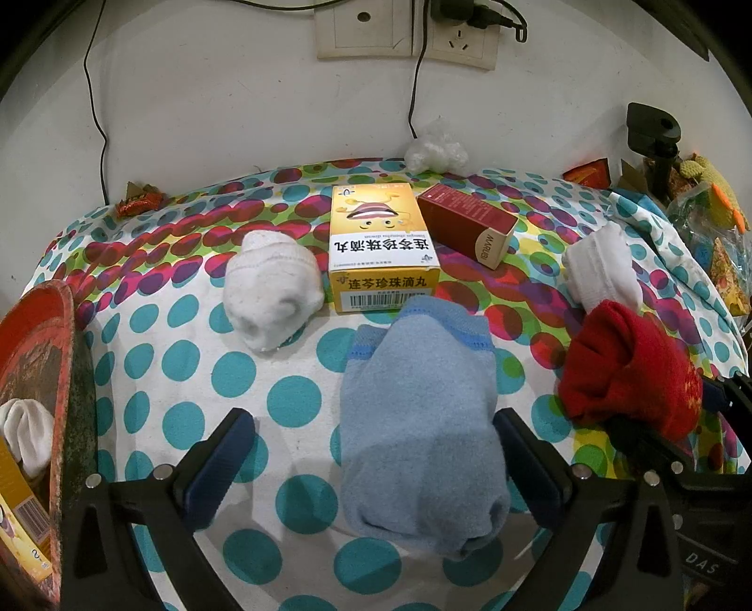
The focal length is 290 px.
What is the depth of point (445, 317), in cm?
10.8
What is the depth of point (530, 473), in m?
0.07
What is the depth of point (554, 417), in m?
0.11
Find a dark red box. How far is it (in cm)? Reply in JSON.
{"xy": [466, 226], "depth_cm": 15.9}
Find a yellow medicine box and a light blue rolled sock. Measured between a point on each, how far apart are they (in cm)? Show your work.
Yellow medicine box: pixel (381, 245), depth ≈ 13.4 cm
Light blue rolled sock: pixel (423, 423), depth ≈ 7.6 cm
Difference across the image ≈ 6.6 cm
Depth difference = 13.4 - 7.6 = 5.8 cm
Total distance = √(difference across the image² + depth difference²) = √(6.6² + 5.8²) = 8.8 cm
